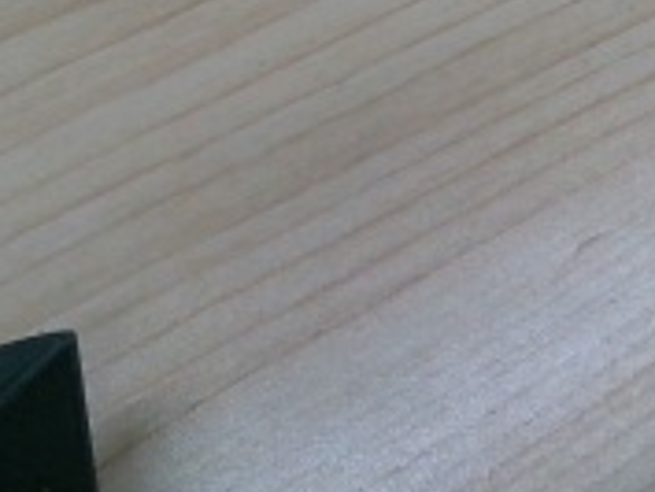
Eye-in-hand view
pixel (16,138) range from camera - 12cm
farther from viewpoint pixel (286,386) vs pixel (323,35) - pixel (323,35)
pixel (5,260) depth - 11cm
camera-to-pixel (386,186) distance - 11cm
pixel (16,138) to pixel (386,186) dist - 5cm
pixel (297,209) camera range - 11cm
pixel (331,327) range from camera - 10cm
